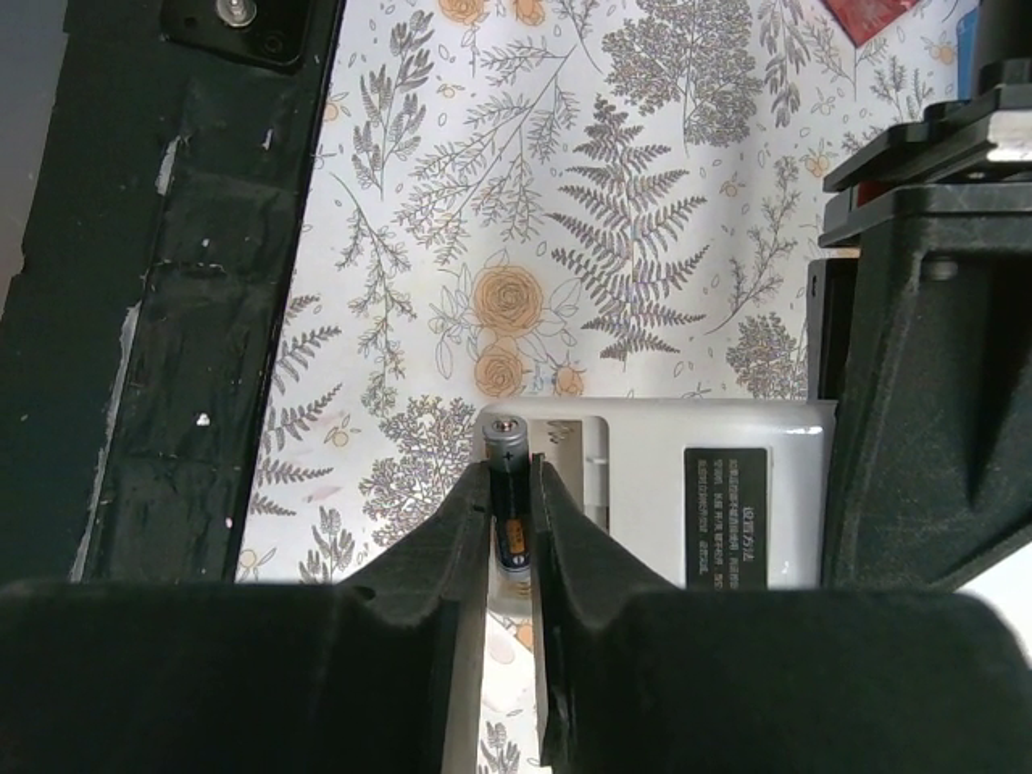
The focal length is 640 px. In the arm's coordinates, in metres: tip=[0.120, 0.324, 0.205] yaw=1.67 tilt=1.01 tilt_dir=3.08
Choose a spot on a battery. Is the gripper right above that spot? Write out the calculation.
Battery: pixel (507, 442)
Going straight down, the gripper lands at: (510, 475)
Error right in the picture: about -0.004 m
Error up in the picture: about 0.007 m
Picture right, in the arm's axes = (cos(yaw), sin(yaw)) = (cos(1.67), sin(1.67)) = (-0.099, 0.995)
Picture up, in the arm's axes = (-sin(yaw), cos(yaw)) = (-0.995, -0.099)
Move = error right * picture right + error up * picture up = -0.004 * (-0.099, 0.995) + 0.007 * (-0.995, -0.099) = (-0.007, -0.005) m
Goal = tip + move = (0.120, 0.324) + (-0.007, -0.005) = (0.113, 0.319) m
Distance to move = sqrt((-0.007)^2 + (-0.005)^2) = 0.009 m
Lined up (within 0.02 m)? 0.009 < 0.02, so yes
